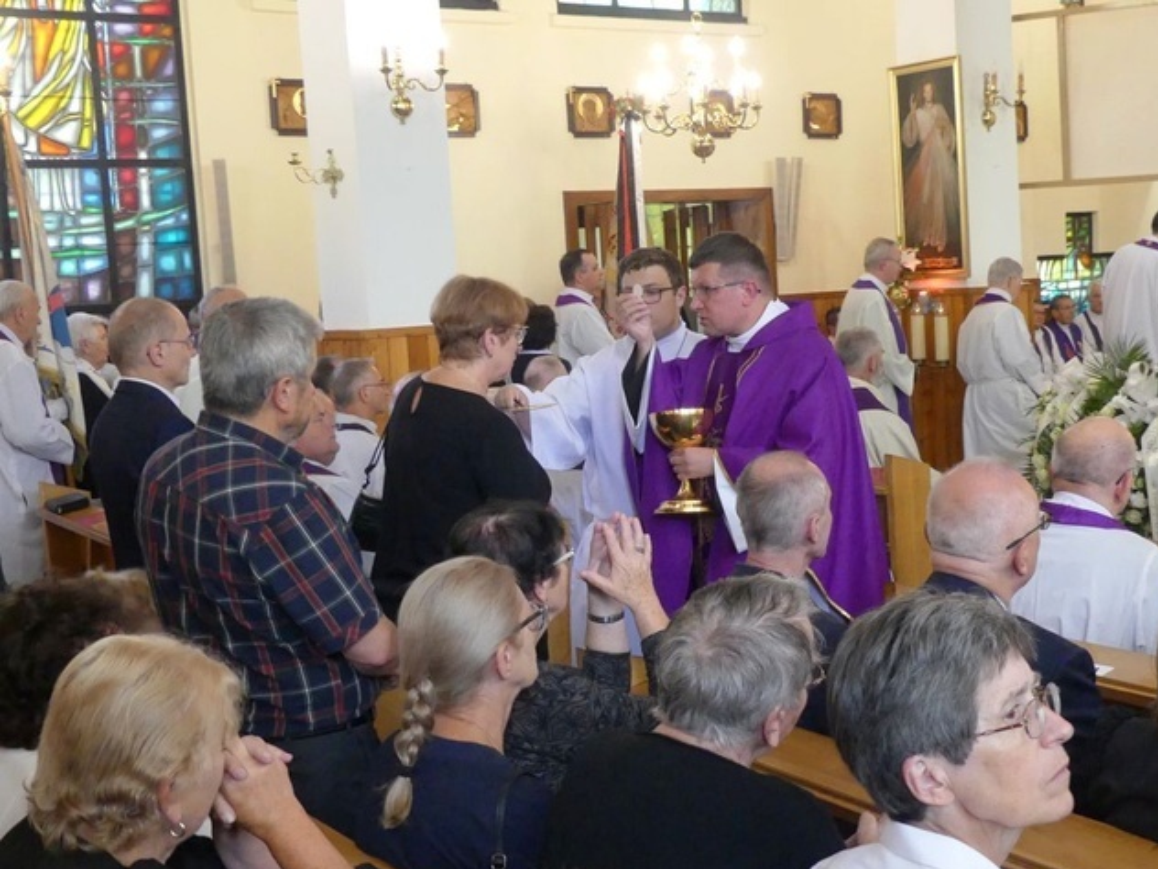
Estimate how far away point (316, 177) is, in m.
9.617
